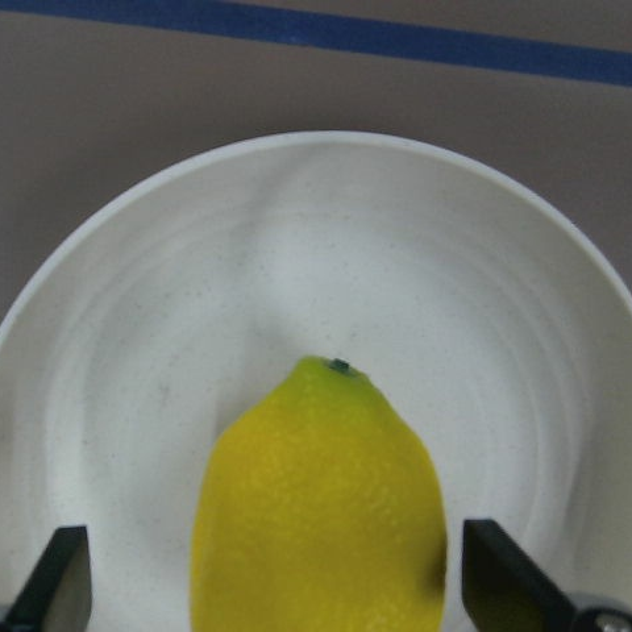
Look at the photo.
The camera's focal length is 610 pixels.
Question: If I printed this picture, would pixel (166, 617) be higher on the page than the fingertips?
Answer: No.

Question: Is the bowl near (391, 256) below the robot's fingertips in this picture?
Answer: No.

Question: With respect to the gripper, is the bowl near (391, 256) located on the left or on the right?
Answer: Right.

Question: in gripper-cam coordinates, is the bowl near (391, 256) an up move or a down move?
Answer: Up.

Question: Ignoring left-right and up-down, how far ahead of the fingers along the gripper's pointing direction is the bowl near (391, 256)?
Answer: 3.0 cm.

